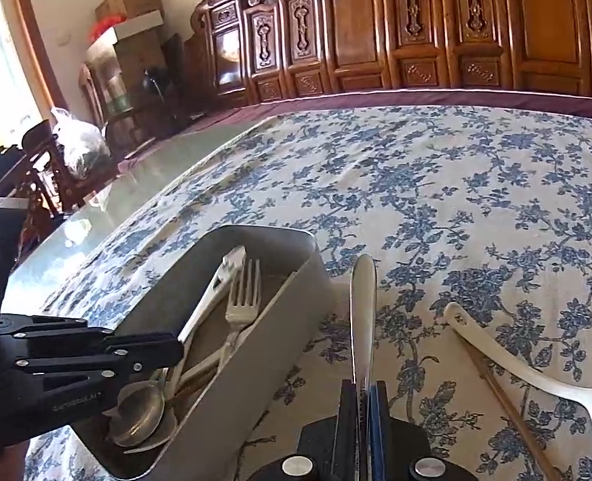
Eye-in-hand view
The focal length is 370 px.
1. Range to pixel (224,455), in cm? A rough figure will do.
19
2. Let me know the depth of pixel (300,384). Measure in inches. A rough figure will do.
9
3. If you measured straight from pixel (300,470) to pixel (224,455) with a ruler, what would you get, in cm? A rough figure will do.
15
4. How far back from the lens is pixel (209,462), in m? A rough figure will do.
0.18
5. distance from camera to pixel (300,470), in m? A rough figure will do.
0.07
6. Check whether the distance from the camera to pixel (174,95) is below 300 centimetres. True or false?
true
